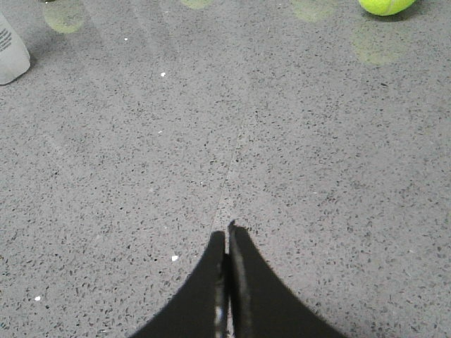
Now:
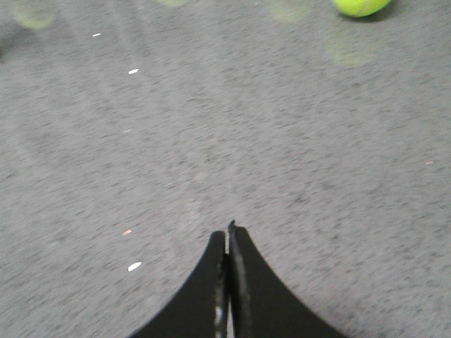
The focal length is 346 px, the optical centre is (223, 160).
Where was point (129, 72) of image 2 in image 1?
[158, 76]
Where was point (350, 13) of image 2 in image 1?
[375, 12]
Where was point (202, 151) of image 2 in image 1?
[233, 151]
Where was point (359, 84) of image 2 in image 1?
[387, 84]
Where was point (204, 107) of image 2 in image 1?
[232, 108]
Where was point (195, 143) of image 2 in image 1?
[226, 143]
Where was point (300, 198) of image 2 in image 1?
[331, 196]
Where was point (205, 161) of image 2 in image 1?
[235, 160]
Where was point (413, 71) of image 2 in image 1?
[441, 70]
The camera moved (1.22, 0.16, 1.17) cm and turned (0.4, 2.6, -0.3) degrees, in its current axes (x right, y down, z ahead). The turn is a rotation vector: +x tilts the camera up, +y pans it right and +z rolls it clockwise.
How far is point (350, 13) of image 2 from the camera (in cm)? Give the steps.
Same point in image 1: (375, 12)
Lens distortion: small
Without the rotation = (375, 12) rotated by (-0.4, -2.6, 0.3) degrees = (357, 18)
Disparity in x = 357 - 350 = 7 px, too small to triangulate
Depth ≈ 37.2 cm
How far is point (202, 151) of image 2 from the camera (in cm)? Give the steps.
Same point in image 1: (233, 151)
Lens distortion: small
Without the rotation = (233, 151) rotated by (-0.4, -2.6, 0.3) degrees = (217, 153)
Disparity in x = 217 - 202 = 15 px
Pixels from centre = 217 - 223 = -6 px
Depth = (focal length · move right - pixels from centre · move ahead) / disparity = (346 · 1.22 - (-6) · 1.17) / 15 = (422.12 - (-7.02)) / 15 = 429.14 / 15 = 28.6 cm
